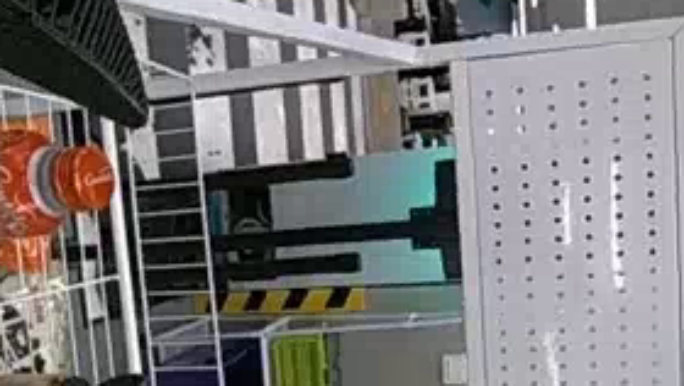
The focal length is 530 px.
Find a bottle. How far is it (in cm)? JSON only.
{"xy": [3, 184], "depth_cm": 29.4}
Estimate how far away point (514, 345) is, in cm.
46.8
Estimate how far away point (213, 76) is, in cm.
50.5
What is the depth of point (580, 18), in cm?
545.0
